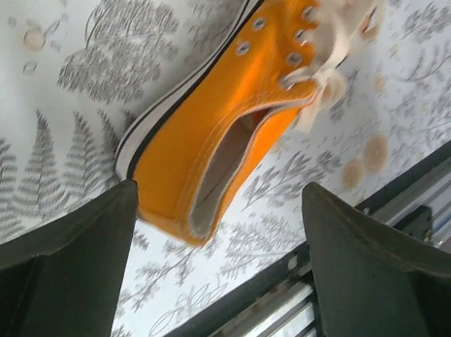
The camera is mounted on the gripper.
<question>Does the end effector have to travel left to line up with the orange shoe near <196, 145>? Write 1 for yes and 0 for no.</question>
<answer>1</answer>
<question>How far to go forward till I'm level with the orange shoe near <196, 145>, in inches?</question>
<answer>1.2 inches</answer>
